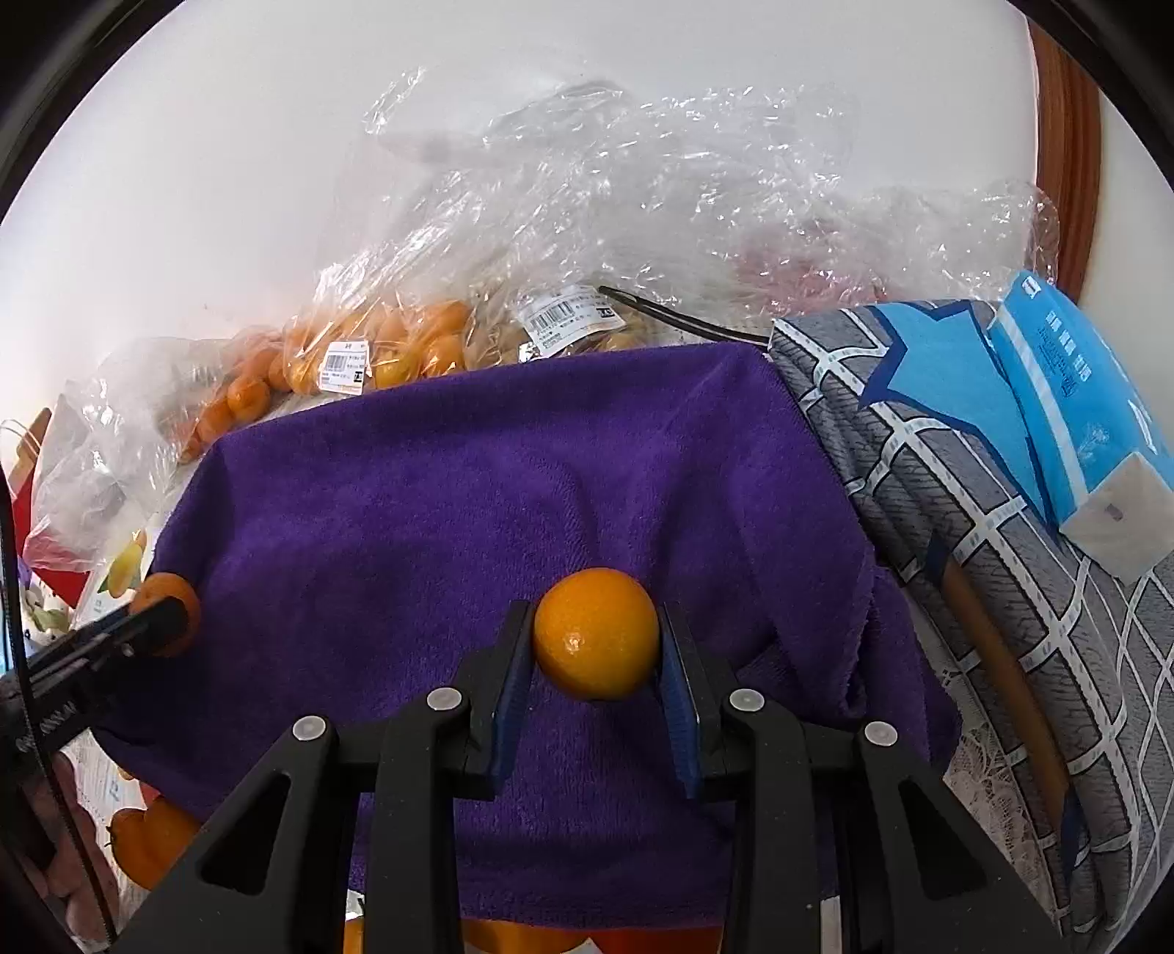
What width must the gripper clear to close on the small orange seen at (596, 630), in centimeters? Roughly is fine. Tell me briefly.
I'd put it at 3 centimeters.
